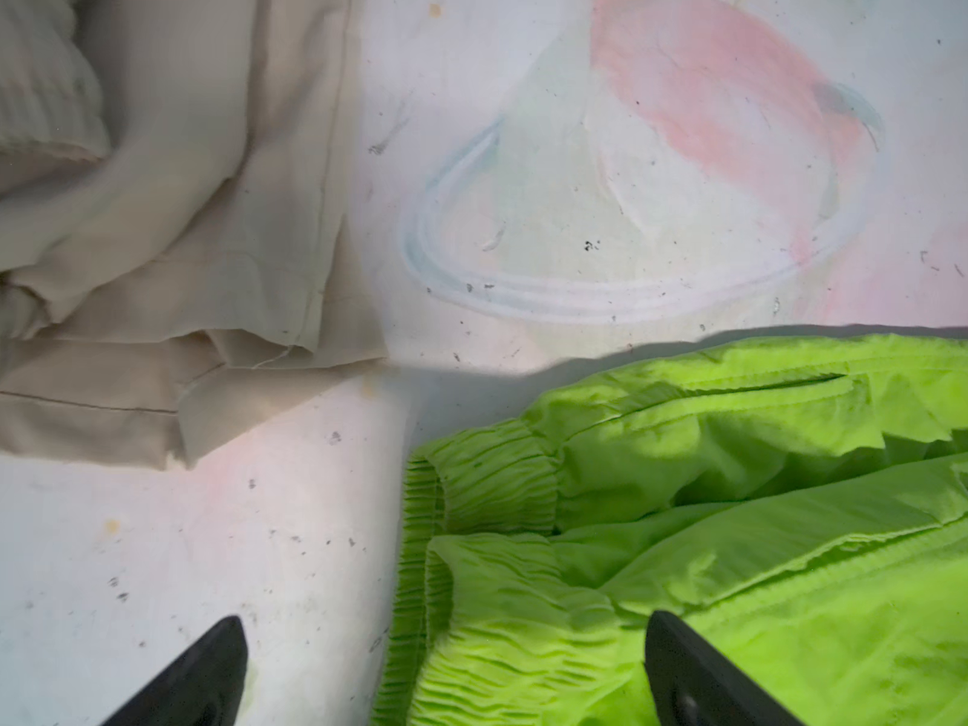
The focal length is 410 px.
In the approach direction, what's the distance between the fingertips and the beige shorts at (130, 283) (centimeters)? 7.8 centimeters
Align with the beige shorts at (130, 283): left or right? left
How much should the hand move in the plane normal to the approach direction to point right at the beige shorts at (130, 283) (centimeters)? left: 10.4 centimeters, then up: 5.7 centimeters
